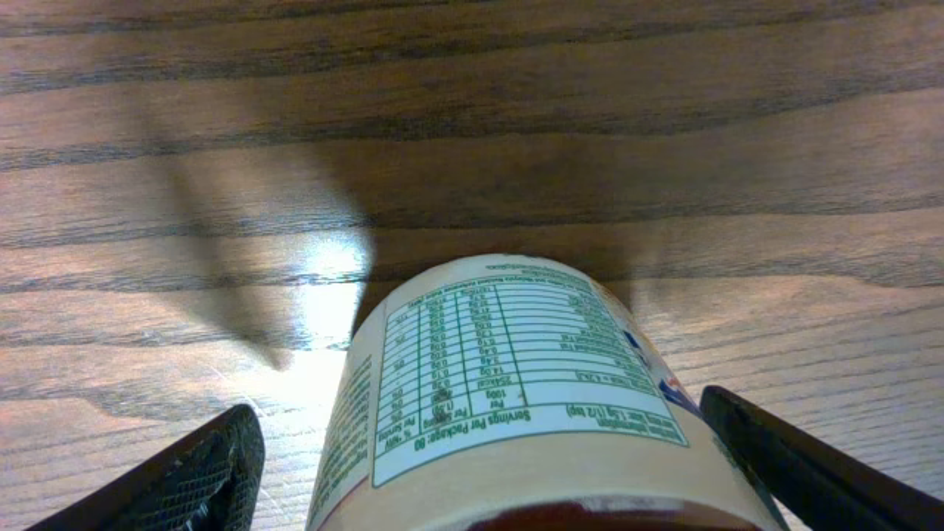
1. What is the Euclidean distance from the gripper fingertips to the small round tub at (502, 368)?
The gap is 3.3 cm.
